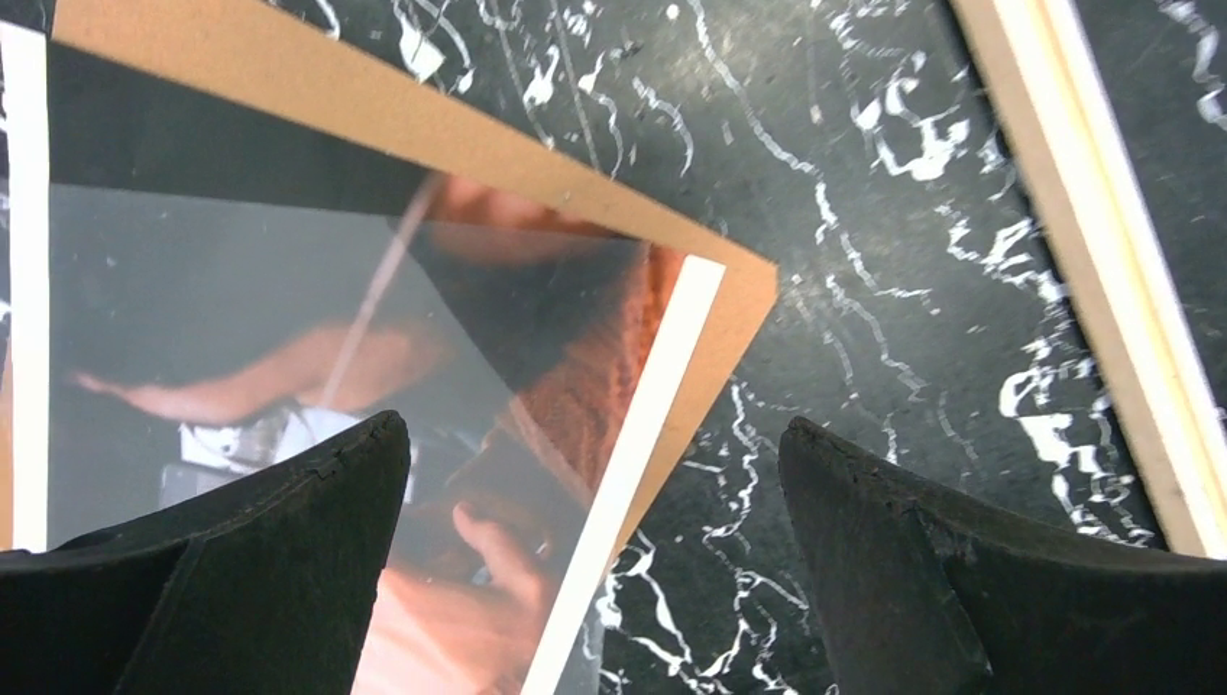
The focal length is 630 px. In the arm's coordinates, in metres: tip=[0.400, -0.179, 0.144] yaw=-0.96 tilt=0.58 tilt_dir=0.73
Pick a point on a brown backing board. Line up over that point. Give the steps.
Brown backing board: at (227, 47)
Spot straight below the gripper: (617, 311)
Gap right in the picture ~ -0.153 m
Gap up in the picture ~ 0.102 m
Picture right, in the arm's axes = (cos(yaw), sin(yaw)) = (cos(-0.96), sin(-0.96)) = (0.574, -0.819)
Picture up, in the arm's axes = (-sin(yaw), cos(yaw)) = (0.819, 0.574)
Move = gap right * picture right + gap up * picture up = -0.153 * (0.574, -0.819) + 0.102 * (0.819, 0.574) = (-0.004, 0.184) m
Target = tip + move = (0.400, -0.179) + (-0.004, 0.184) = (0.396, 0.005) m
Distance to move = sqrt((-0.004)**2 + 0.184**2) = 0.184 m
Lined up already (within 0.02 m)? 0.184 >= 0.02, so no
